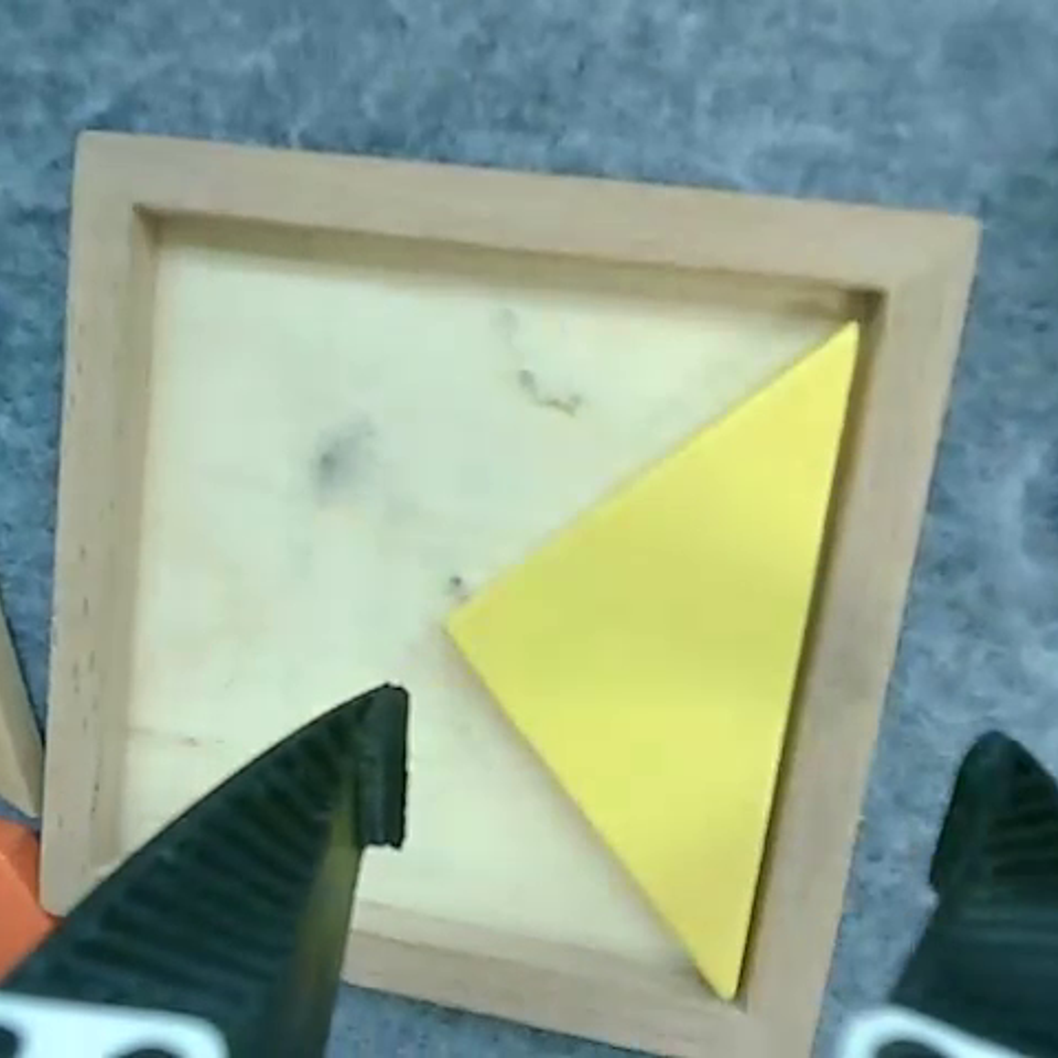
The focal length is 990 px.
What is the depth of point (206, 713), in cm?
15.8
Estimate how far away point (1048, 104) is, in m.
0.125
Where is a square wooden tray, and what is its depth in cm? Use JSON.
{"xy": [106, 508], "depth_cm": 14.7}
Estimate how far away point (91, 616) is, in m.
0.150
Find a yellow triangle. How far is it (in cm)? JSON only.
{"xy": [686, 640], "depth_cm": 13.5}
